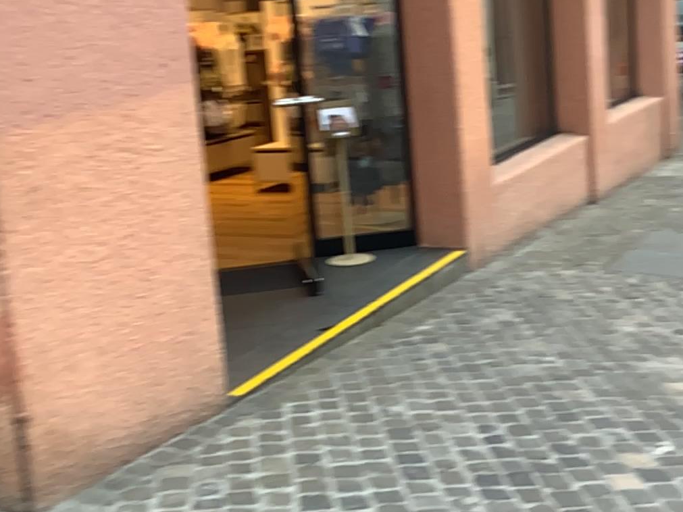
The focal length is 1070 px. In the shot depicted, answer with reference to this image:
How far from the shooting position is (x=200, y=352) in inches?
148

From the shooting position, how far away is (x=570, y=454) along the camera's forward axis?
11.2 feet

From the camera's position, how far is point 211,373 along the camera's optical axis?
3.81 m

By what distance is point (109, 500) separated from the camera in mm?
3161

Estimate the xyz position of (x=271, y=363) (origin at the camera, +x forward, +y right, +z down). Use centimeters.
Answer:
(429, -27, 42)

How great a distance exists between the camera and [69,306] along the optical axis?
3.18m

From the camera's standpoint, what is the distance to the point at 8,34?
2.88 metres

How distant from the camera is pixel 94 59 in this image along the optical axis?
3230mm

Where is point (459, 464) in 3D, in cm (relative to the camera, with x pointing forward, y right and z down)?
(334, 36, 64)

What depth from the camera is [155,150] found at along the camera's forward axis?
139 inches

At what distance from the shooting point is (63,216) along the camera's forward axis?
10.3 ft
